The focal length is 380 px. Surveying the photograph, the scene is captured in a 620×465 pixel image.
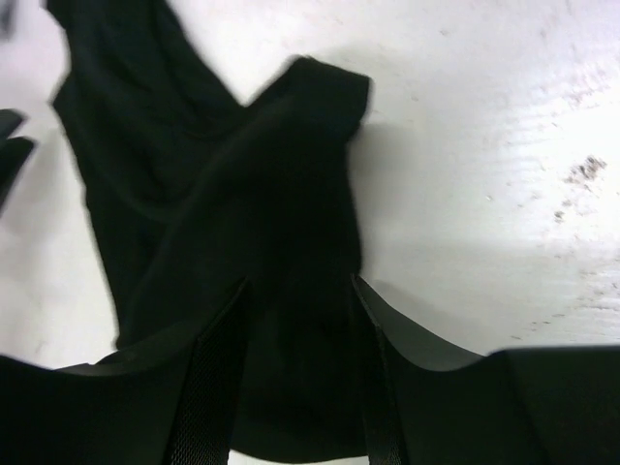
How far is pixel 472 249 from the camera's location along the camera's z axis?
155mm

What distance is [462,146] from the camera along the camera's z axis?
0.509ft

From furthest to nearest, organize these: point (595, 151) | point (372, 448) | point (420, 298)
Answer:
point (420, 298), point (595, 151), point (372, 448)

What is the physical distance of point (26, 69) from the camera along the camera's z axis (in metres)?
0.371

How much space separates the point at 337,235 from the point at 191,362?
104 mm

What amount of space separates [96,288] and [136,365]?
11.27 inches

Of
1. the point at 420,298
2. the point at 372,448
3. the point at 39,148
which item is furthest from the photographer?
the point at 39,148

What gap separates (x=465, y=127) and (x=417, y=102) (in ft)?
0.079

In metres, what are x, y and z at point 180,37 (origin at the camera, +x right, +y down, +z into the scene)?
(-0.080, -0.122, 0.231)

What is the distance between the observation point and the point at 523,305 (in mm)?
145

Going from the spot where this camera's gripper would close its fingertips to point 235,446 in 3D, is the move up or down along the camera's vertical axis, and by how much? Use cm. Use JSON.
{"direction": "down", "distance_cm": 9.2}

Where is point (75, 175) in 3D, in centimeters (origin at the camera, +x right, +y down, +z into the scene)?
(-20.5, -5.2, 32.7)

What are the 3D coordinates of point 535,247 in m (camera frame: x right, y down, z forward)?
(0.084, 0.004, 0.142)

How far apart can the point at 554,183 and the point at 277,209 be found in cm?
10.8

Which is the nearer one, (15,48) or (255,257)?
(255,257)

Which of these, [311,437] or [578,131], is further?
[311,437]

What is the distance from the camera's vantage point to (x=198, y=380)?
0.277 ft

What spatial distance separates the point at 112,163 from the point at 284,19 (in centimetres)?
13.1

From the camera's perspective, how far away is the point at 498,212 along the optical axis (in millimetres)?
149

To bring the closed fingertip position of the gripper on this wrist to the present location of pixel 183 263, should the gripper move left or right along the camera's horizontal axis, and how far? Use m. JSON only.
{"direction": "left", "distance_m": 0.060}

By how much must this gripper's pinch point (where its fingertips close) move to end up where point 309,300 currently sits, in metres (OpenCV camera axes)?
(0.004, 0.011, 0.032)

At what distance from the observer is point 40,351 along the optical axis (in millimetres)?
377

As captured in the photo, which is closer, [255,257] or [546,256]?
[546,256]

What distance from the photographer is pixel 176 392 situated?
0.072 m

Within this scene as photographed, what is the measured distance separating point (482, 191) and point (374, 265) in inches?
2.25

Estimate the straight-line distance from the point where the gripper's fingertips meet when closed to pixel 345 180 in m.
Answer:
0.047

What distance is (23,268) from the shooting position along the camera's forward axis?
39.2cm
